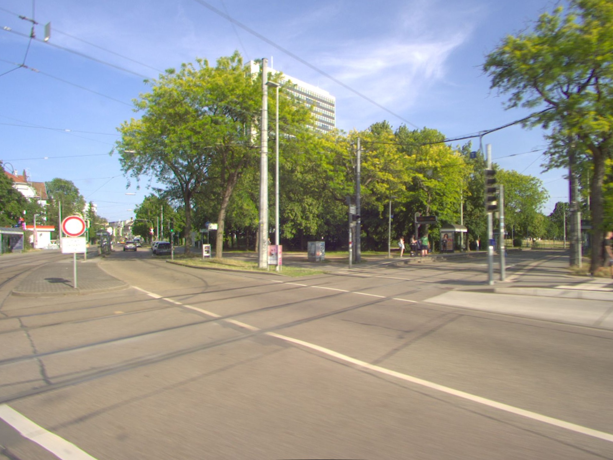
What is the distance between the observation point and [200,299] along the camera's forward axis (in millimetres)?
10035

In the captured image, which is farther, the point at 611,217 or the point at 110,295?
the point at 611,217

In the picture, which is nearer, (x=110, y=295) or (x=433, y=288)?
(x=110, y=295)

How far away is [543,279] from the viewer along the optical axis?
14393mm

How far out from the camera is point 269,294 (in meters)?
10.8

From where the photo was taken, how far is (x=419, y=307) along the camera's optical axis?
8.65 meters

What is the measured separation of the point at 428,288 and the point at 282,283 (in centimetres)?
526

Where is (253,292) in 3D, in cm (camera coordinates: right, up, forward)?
(-161, -183, 1148)

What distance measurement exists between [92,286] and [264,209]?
34.2 ft

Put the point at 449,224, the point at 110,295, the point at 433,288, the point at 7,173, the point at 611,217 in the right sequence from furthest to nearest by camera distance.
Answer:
1. the point at 7,173
2. the point at 449,224
3. the point at 611,217
4. the point at 433,288
5. the point at 110,295

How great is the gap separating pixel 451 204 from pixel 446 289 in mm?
31727

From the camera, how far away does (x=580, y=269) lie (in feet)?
56.1

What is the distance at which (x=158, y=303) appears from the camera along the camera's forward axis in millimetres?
9264

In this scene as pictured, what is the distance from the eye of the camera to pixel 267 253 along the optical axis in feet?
68.7

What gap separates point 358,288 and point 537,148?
9893 millimetres

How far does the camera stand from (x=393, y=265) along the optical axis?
75.5 feet

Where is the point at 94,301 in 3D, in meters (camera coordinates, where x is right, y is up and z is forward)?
(-5.39, -1.75, 9.76)

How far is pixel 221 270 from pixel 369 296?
440 inches

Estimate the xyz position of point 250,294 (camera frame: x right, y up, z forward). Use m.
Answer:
(-1.63, -1.83, 11.09)

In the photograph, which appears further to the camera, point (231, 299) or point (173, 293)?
point (173, 293)

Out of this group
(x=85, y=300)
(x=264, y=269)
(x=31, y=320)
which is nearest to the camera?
(x=31, y=320)

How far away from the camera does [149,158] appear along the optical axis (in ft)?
118

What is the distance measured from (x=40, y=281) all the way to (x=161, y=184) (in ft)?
95.0
